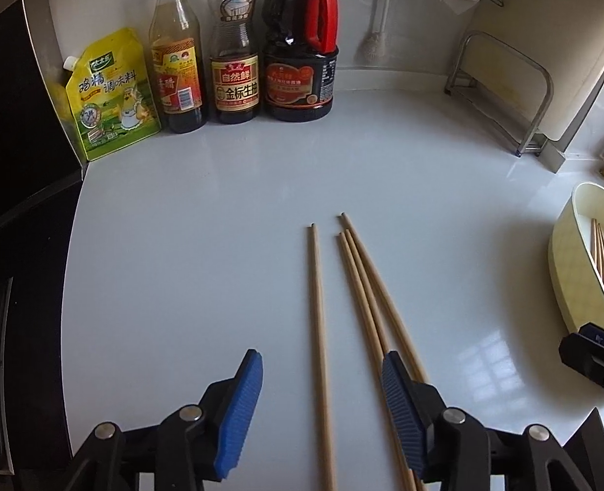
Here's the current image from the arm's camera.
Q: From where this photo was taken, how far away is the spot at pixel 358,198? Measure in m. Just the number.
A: 0.310
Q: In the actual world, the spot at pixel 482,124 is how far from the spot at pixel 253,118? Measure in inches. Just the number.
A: 16.1
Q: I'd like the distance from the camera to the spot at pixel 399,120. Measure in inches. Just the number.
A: 16.6
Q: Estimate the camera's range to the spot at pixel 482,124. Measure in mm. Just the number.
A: 458
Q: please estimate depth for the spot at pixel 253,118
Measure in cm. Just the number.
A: 40.6
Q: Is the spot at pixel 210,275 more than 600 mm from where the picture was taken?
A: no
